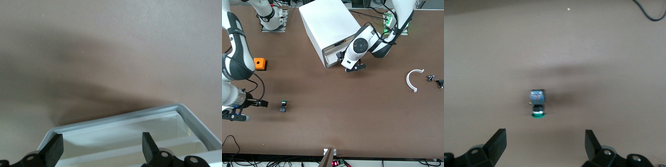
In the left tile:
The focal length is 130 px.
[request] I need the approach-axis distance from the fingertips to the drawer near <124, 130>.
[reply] 8 cm forward.
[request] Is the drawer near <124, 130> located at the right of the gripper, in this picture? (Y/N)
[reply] Y
